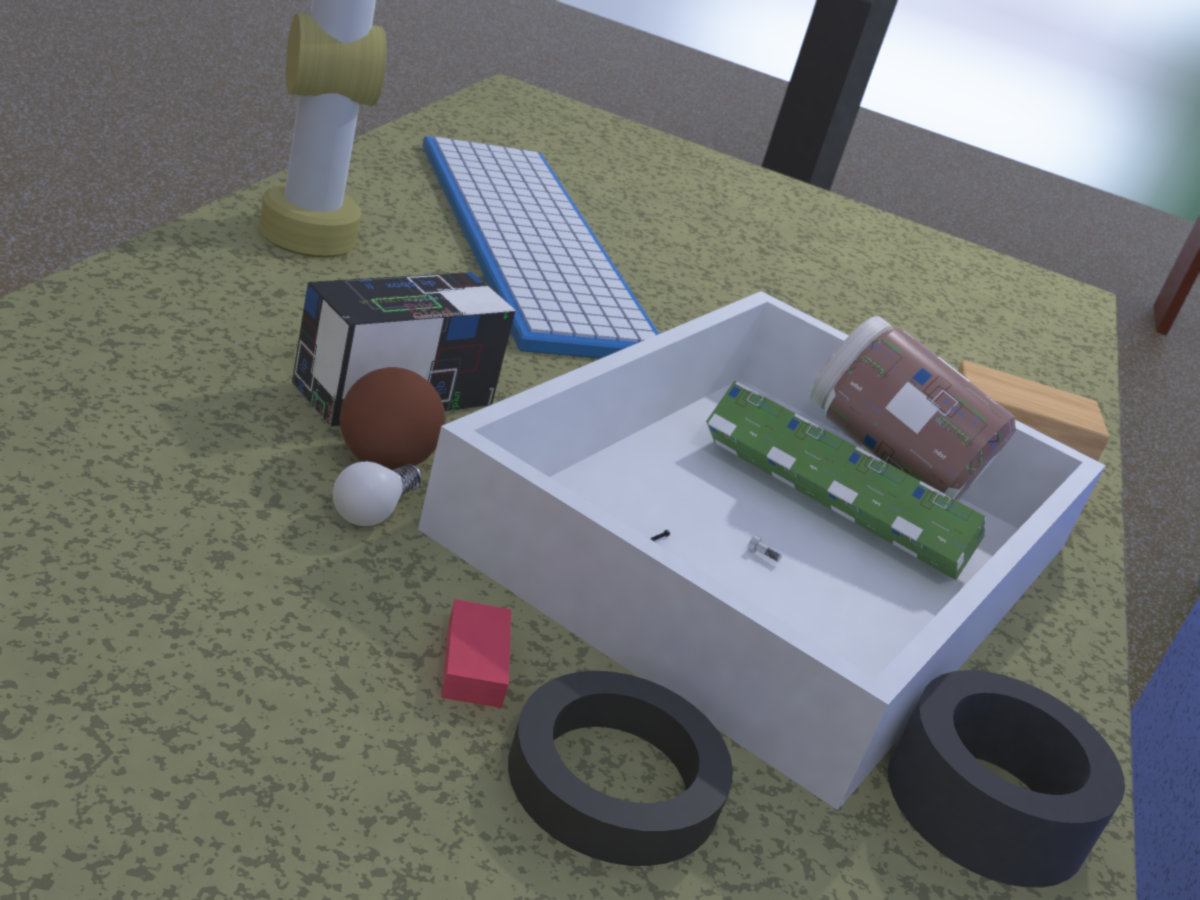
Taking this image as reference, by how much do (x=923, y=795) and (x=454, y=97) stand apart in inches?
43.74

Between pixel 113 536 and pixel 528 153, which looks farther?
pixel 528 153

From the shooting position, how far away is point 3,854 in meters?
0.560

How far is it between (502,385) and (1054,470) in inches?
16.24

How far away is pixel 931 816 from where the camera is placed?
27.70 inches

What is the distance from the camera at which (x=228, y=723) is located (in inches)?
25.74

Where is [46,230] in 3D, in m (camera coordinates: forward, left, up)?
(2.624, 1.074, 0.426)

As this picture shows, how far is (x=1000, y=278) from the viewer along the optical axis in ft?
5.016

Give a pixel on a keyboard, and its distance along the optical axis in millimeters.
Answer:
[537,251], 1207 millimeters

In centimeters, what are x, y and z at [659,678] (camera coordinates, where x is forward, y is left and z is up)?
(75.5, -3.3, -12.8)

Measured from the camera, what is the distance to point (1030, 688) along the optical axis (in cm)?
76.7

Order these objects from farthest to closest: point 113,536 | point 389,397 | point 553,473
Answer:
1. point 553,473
2. point 389,397
3. point 113,536

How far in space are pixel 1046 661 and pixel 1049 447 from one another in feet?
0.592

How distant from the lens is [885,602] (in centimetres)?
88.9

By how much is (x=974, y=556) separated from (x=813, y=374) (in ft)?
0.665

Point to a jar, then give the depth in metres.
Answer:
(911, 408), 0.933 metres

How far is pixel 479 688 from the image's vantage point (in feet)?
2.312

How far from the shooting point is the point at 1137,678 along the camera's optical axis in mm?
2257

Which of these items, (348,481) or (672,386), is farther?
(672,386)
